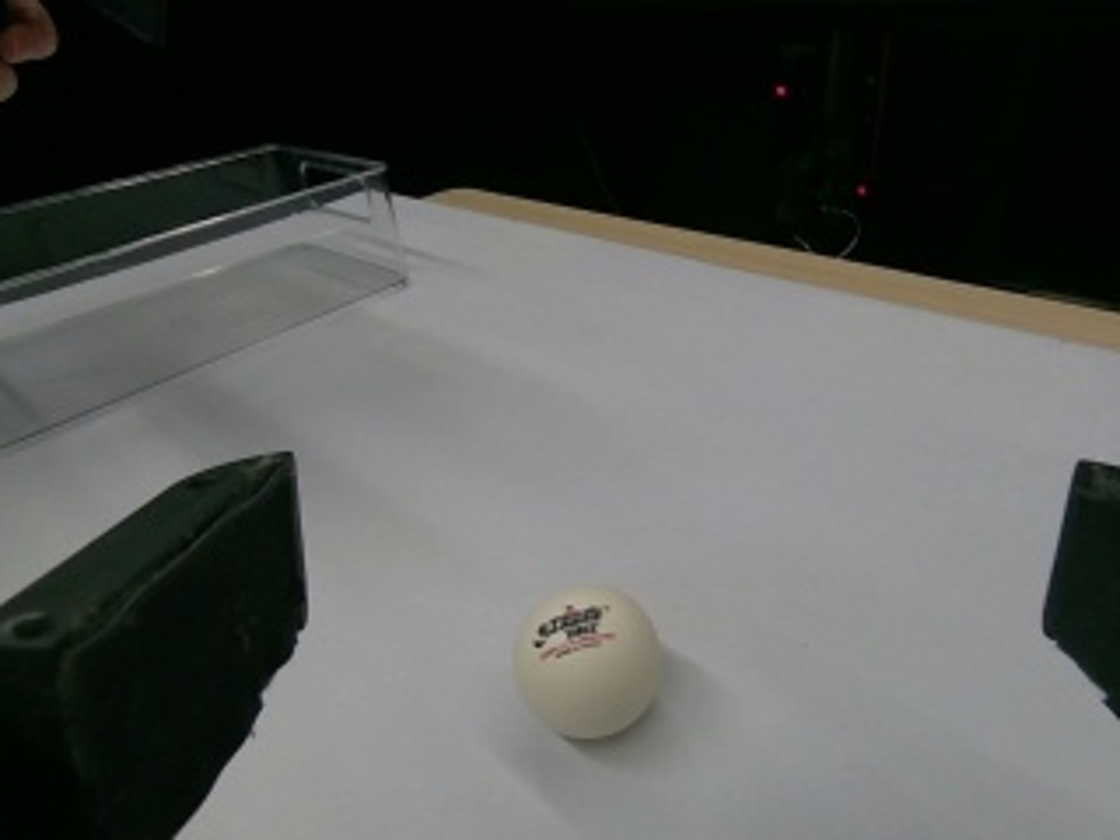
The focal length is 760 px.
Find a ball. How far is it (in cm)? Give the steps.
Location: (589, 663)
Edges: (537, 611), (641, 715)
Span in pixels = sqrt((641 - 537)^2 + (715 - 611)^2) = 147 px
True span: about 3.8 cm
Distance from the camera = focal length * true span / span in pixels = 760 * 3.8 / 147 = 19.6 cm
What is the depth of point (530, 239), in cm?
57.2
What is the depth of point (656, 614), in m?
0.248
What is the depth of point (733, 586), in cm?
25.7
